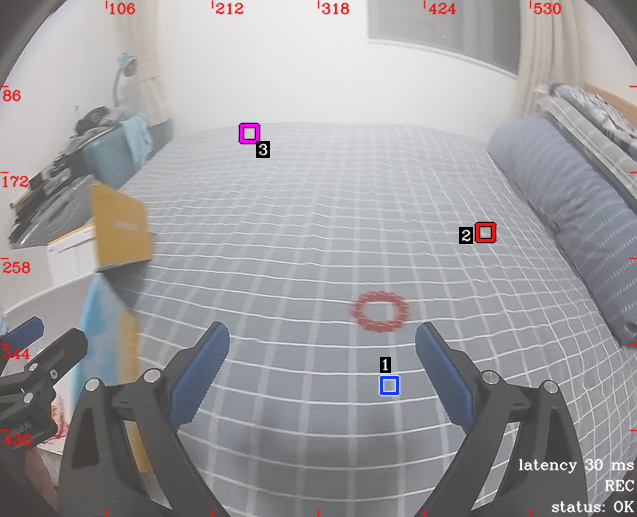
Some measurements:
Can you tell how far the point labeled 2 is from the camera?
47.0 centimeters
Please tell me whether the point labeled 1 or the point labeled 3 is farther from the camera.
the point labeled 3
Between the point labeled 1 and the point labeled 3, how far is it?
97.9 centimeters
